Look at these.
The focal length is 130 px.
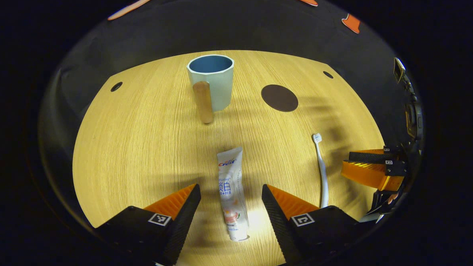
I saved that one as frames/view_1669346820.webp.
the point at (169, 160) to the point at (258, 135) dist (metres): 0.162
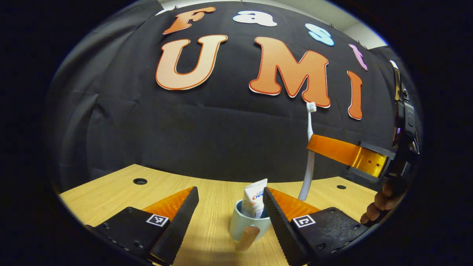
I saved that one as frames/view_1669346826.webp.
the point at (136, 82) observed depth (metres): 0.421
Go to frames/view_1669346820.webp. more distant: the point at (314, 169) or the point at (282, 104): point at (282, 104)
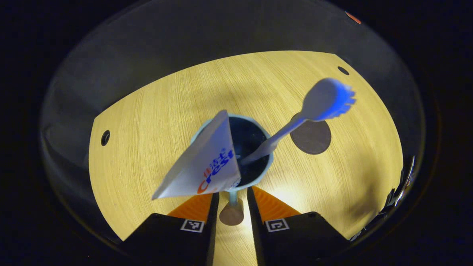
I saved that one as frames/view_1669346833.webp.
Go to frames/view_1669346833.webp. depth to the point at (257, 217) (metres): 0.070
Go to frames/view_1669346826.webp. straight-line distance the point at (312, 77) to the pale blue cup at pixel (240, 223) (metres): 0.636
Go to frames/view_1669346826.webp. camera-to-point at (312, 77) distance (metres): 0.446
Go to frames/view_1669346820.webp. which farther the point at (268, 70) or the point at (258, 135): point at (268, 70)
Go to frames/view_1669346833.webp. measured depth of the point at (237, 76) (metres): 0.366
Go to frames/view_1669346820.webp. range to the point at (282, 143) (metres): 0.223
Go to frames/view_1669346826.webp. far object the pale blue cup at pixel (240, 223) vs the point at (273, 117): point at (273, 117)
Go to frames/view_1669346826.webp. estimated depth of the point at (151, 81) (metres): 0.432
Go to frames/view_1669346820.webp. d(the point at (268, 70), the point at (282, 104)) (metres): 0.161
